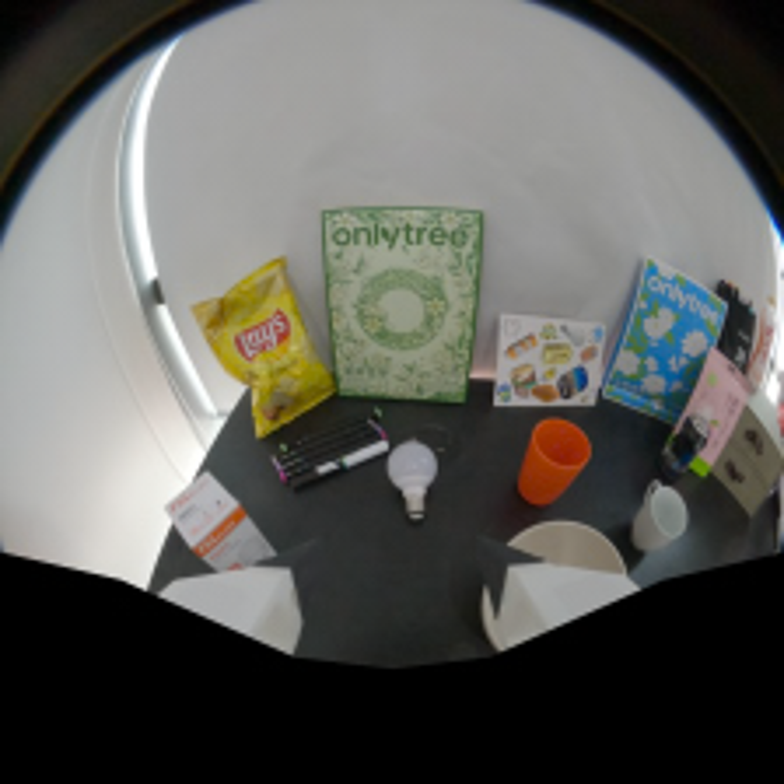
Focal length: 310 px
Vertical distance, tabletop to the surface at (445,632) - 0.0 in
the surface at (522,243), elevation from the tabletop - 9.9 in
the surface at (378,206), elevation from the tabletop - 11.5 in
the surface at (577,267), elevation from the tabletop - 9.0 in
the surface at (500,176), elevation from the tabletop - 13.6 in
